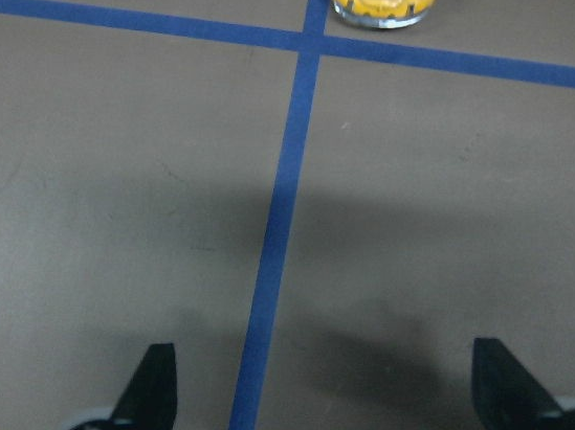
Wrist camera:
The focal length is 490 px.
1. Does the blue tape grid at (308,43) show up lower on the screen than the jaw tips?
no
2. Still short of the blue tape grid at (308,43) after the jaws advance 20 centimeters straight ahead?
no
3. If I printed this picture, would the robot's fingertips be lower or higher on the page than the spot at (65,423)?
higher
